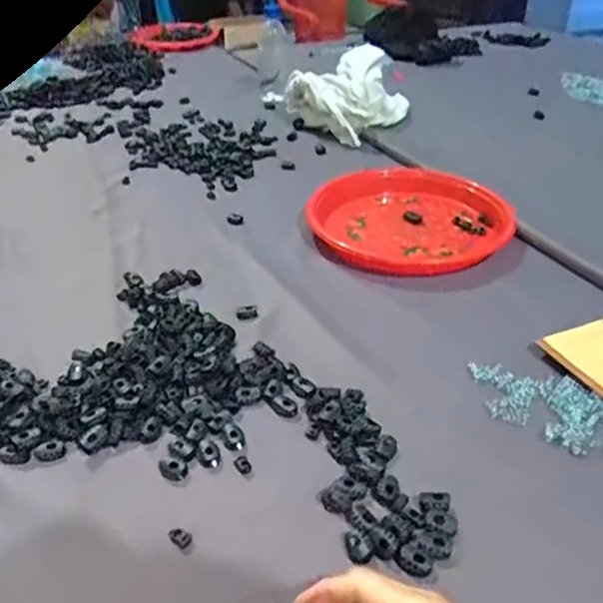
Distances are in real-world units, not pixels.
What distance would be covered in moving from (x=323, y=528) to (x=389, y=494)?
0.054 meters

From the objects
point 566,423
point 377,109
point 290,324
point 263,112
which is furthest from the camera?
point 263,112

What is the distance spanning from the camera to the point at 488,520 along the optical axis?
537 millimetres

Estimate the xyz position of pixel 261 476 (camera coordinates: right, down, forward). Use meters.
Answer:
(-0.031, 0.134, 0.462)

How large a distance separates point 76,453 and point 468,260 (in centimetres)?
46.9

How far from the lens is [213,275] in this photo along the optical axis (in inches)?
27.57

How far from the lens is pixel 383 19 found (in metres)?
1.582

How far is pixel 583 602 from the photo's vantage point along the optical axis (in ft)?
1.657

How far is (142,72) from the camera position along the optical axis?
1445 millimetres

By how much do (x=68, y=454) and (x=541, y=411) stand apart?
15.44 inches

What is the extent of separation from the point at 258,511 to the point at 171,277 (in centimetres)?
32.6

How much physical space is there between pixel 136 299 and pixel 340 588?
416mm

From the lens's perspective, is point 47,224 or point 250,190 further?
point 250,190

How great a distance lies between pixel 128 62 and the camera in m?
1.497

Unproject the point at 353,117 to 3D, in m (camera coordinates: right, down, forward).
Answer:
(0.088, -0.309, 1.015)

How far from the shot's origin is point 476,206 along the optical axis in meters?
0.812

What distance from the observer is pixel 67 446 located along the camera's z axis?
0.484 meters

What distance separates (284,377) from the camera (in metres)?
0.545

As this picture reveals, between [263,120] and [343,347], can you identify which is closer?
[343,347]

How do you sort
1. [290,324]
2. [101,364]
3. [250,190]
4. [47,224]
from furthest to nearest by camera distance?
[250,190]
[47,224]
[290,324]
[101,364]

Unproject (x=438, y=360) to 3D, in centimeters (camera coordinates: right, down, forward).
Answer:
(12.9, 5.6, 57.1)

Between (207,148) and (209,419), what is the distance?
0.625 m

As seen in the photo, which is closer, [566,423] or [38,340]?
[566,423]
